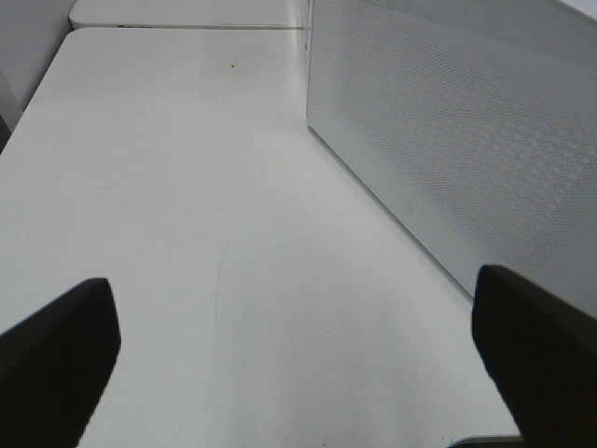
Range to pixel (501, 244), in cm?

34.3

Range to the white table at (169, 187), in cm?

48.4

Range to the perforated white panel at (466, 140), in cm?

33.6

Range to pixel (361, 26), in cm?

39.1

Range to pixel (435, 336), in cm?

38.0

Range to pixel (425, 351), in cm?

37.1

